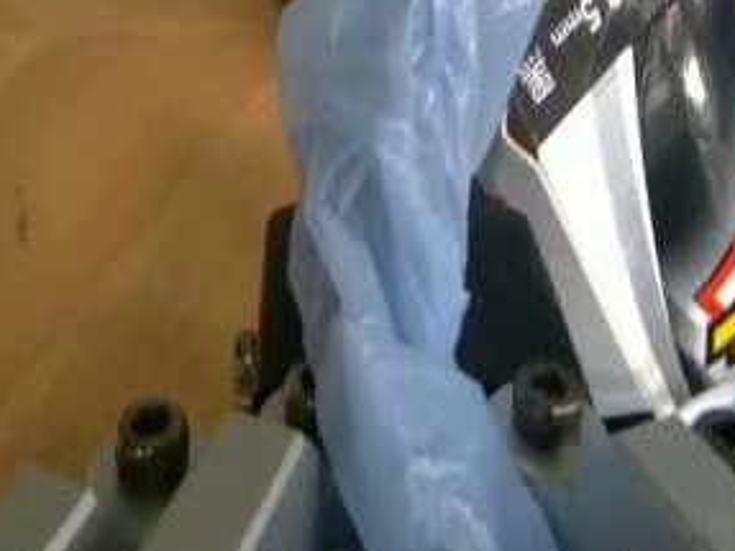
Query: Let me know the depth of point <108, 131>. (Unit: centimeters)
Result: I'd say 57.5 centimeters.
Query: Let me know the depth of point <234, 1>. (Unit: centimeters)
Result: I'd say 63.8 centimeters.
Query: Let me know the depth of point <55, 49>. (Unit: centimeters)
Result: I'd say 59.4 centimeters.
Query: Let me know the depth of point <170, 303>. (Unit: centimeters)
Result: I'd say 53.7 centimeters.
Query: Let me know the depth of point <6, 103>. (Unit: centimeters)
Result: I'd say 57.1 centimeters.
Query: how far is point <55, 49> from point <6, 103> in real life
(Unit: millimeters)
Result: approx 48 millimeters
